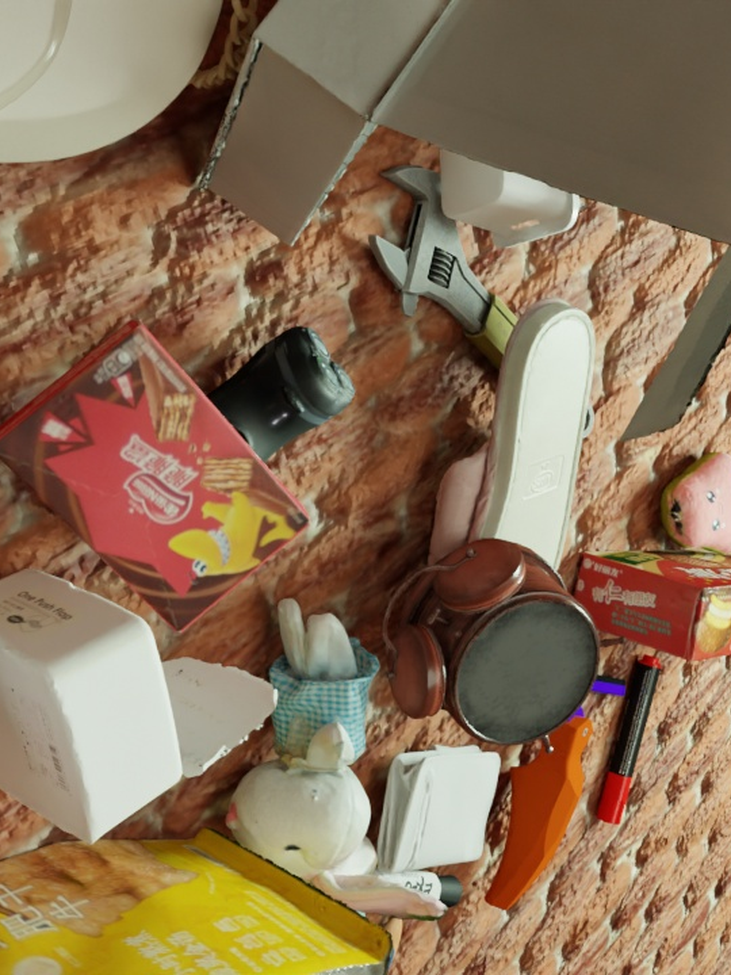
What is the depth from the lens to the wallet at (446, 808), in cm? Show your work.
Edges: (438, 745), (438, 867)
True size across the line of sight ~ 8.4 cm
Size in pixels = 867 - 745 = 122 px
Focal length ~ 1240 px
Depth = focal length * true size / size in pixels = 1240 * 8.4 / 122 = 85.4 cm
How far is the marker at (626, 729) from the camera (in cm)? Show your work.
Edges: (649, 654), (607, 823)
True size across the line of sight ~ 14.9 cm
Size in pixels = sqrt((649 - 607)**2 + (823 - 654)**2) = 174 px
Depth = focal length * true size / size in pixels = 1240 * 14.9 / 174 = 106.2 cm
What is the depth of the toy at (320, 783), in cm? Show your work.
Edges: (281, 598), (377, 916)
True size across the line of sight ~ 19.3 cm
Size in pixels = sqrt((377 - 281)**2 + (916 - 598)**2) = 332 px
Depth = focal length * true size / size in pixels = 1240 * 19.3 / 332 = 72.1 cm
